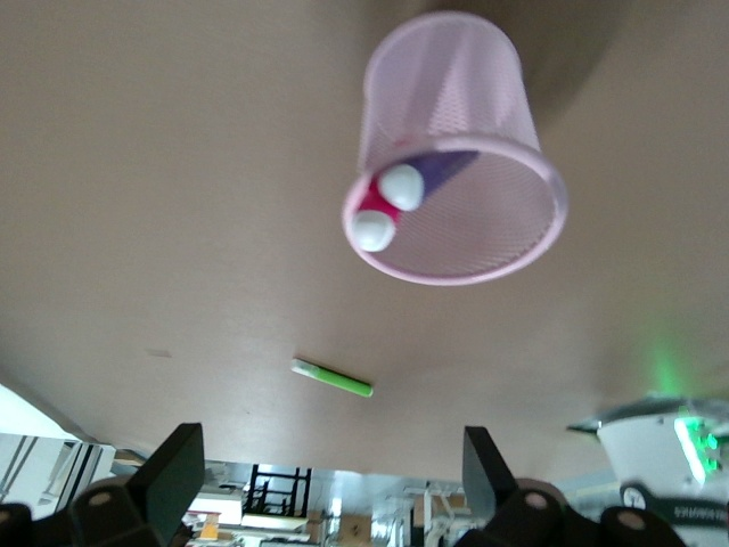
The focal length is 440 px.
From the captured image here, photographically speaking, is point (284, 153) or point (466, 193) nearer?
point (466, 193)

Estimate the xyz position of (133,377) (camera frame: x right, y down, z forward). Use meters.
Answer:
(-0.344, 0.151, 0.645)

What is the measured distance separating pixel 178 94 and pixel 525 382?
20.02 inches

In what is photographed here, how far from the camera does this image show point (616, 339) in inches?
17.88

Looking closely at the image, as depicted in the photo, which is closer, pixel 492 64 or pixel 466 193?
pixel 492 64

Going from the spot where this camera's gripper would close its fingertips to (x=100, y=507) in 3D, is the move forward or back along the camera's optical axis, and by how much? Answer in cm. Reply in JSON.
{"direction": "back", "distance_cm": 6.2}

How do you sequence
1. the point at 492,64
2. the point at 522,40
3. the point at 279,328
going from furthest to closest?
the point at 279,328, the point at 522,40, the point at 492,64

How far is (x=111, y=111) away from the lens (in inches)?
10.15

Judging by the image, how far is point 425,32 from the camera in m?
0.20

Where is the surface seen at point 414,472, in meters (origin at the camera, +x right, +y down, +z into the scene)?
(0.116, 0.492, 1.095)

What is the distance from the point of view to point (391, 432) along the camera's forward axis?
2.640 ft

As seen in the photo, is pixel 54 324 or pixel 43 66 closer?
pixel 43 66

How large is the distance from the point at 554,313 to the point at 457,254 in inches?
9.85

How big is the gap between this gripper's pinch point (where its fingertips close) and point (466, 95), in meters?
0.14

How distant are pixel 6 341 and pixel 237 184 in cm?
47.5

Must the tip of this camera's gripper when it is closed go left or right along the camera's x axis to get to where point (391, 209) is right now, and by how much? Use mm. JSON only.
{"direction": "right", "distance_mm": 20}

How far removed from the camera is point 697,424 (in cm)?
60.4

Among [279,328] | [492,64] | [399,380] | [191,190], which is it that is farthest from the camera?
[399,380]

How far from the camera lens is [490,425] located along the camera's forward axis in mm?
739

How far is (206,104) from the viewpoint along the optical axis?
25.0cm

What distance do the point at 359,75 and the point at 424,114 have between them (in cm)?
8.1

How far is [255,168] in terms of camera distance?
288mm

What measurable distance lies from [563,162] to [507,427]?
0.59 meters

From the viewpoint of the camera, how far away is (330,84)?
235 mm

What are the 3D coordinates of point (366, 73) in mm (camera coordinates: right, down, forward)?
(-1, -103, 223)

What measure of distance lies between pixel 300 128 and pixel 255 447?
0.88 meters

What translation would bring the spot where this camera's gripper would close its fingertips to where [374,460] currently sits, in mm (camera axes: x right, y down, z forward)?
(26, 367, 847)
